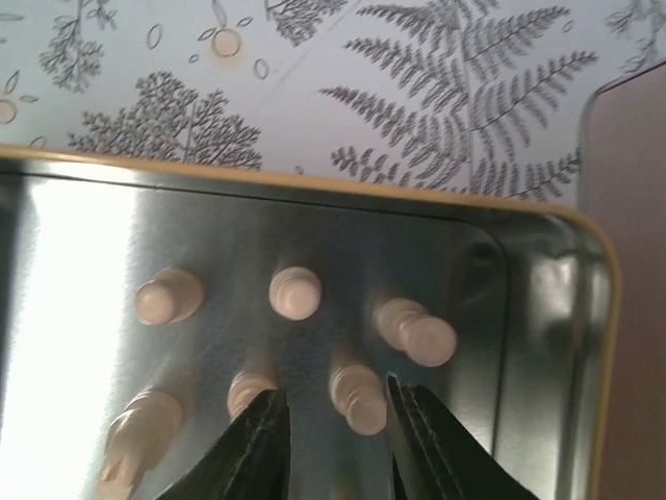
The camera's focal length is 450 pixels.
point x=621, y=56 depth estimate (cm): 16.4
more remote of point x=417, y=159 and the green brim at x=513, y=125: Green brim not visible.
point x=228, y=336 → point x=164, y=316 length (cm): 3.2
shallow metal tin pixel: x=312, y=186
